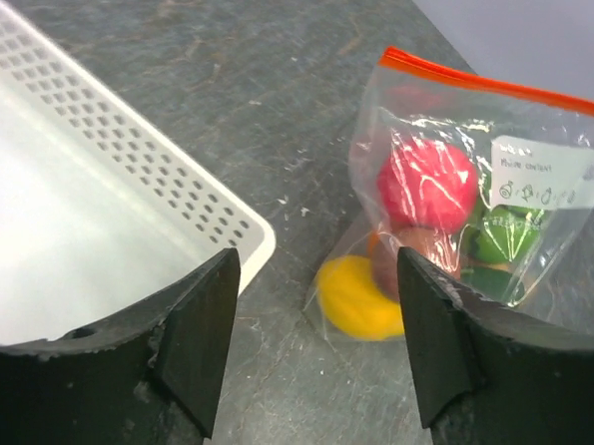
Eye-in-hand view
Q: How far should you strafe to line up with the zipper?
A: Right 0.198 metres
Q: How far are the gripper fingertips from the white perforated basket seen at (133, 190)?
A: 0.242 metres
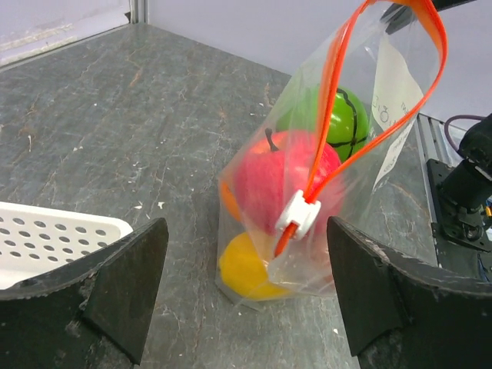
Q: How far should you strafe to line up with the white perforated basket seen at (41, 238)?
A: Left 0.164 metres
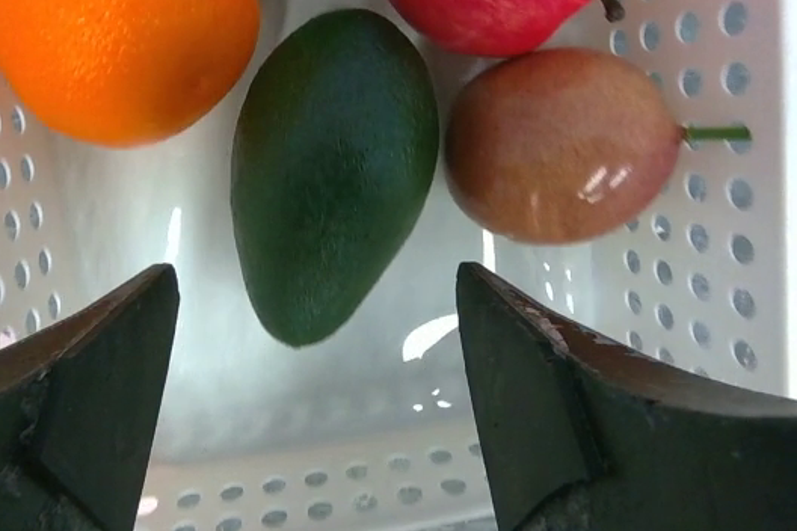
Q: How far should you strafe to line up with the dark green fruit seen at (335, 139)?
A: Right 0.006 metres
